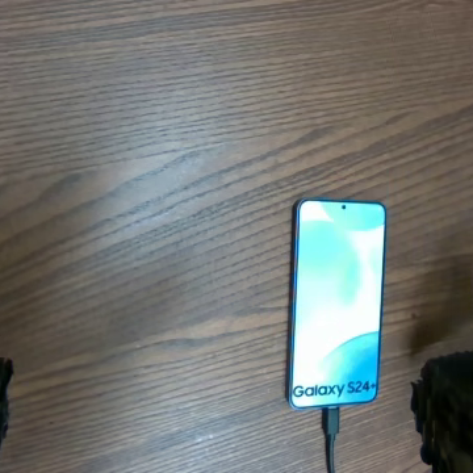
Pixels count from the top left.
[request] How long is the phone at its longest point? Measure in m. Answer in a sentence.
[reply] Tip to tip, the phone measures about 0.157 metres.
